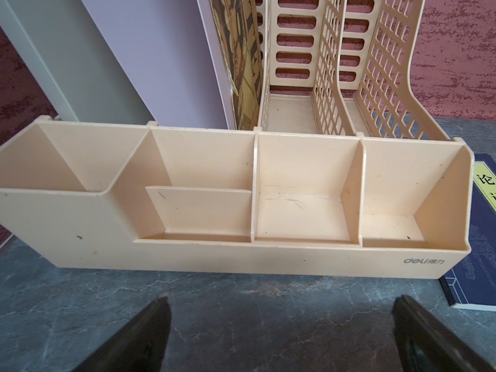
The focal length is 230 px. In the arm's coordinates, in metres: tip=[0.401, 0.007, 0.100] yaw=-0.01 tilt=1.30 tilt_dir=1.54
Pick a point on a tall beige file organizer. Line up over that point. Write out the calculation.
Tall beige file organizer: at (113, 196)
Spot straight below the gripper: (273, 364)
Offset right in the image ~ -0.100 m
Offset up in the image ~ 0.058 m
Image right, in the arm's axes = (cos(yaw), sin(yaw)) = (cos(-0.01), sin(-0.01)) = (1.000, -0.010)
Image up, in the arm's axes = (-sin(yaw), cos(yaw)) = (0.010, 1.000)
Move = offset right * image right + offset up * image up = -0.100 * (1.000, -0.010) + 0.058 * (0.010, 1.000) = (-0.099, 0.059) m
New position = tip + move = (0.401, 0.007) + (-0.099, 0.059) = (0.302, 0.066) m
Length of the move = sqrt((-0.099)**2 + 0.059**2) = 0.115 m
Lined up before moving (within 0.02 m)? 0.115 >= 0.02, so no
